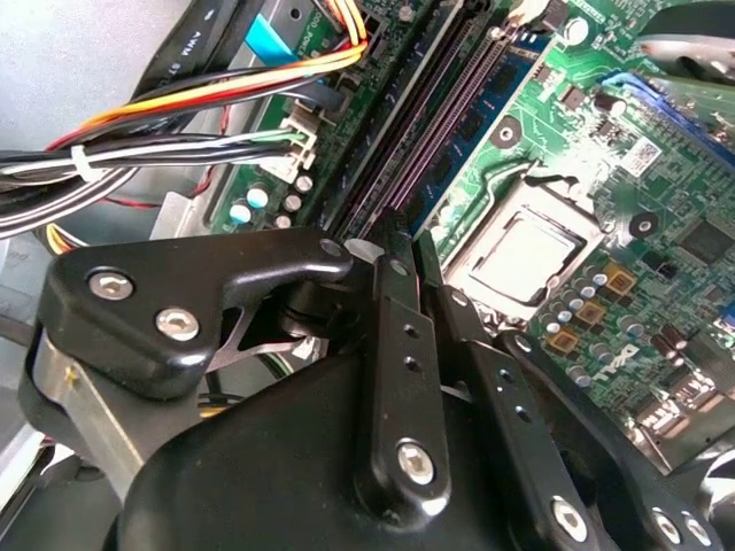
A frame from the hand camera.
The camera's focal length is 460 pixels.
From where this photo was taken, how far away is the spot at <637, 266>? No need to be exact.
20 cm
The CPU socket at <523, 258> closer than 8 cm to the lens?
no
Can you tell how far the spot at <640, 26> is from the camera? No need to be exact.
15 cm
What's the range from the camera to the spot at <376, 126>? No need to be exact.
15 cm
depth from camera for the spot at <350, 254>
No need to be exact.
12 cm
